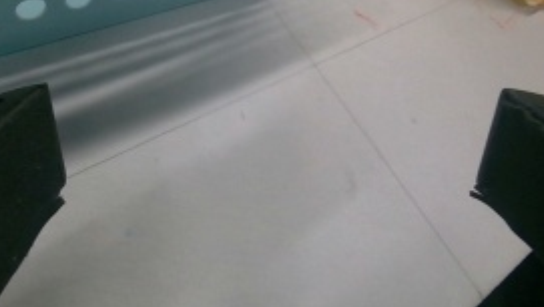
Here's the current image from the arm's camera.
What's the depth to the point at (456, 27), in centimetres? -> 22.4 cm
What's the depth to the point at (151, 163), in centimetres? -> 14.3 cm
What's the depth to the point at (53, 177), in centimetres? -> 8.1 cm
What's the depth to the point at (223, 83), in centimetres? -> 16.5 cm
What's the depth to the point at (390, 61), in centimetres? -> 19.9 cm
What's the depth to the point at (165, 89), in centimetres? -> 15.6 cm
